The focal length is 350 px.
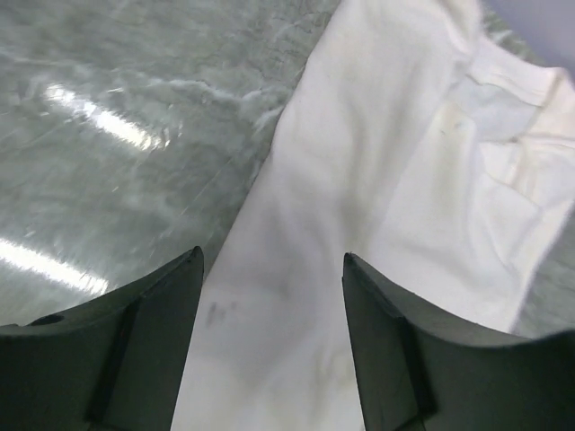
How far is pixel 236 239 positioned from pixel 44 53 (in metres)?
0.140

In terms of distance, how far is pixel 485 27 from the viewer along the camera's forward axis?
248 mm

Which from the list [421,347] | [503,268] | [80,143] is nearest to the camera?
[421,347]

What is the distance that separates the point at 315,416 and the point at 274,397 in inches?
1.51

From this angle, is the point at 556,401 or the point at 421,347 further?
the point at 421,347

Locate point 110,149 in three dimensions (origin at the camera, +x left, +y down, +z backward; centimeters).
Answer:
(9.6, -3.7, -19.1)

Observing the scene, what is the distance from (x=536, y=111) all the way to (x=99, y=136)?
313 millimetres

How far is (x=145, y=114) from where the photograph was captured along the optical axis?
19.4cm

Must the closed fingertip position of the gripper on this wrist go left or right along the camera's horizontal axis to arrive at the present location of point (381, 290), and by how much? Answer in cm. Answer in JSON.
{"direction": "right", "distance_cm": 3.3}

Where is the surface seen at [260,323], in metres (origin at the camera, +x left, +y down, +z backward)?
(0.017, 0.070, -0.233)

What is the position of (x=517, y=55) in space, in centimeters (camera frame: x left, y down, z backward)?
(-17.4, -12.2, -26.1)

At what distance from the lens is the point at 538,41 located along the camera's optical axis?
259mm

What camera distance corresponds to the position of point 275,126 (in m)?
0.216

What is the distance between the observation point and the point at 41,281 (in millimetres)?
191

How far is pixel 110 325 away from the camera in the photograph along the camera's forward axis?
0.074m

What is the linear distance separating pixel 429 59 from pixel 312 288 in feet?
0.580

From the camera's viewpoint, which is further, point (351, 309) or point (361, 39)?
point (361, 39)

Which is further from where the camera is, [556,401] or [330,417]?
[330,417]

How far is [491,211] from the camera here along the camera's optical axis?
0.276m

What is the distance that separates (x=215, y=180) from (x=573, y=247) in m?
0.319

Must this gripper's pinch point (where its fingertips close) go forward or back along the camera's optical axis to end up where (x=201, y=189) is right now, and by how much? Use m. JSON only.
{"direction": "forward", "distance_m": 0.059}

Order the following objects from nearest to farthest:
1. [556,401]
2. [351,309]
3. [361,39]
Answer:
[556,401] < [351,309] < [361,39]

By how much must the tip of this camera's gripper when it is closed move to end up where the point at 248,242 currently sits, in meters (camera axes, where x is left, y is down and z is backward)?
(0.018, -0.002, -0.073)

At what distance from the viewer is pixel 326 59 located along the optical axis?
219mm

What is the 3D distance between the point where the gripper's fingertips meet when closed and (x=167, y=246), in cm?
8.7

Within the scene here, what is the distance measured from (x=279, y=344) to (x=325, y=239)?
0.257ft

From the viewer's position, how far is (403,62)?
234 millimetres
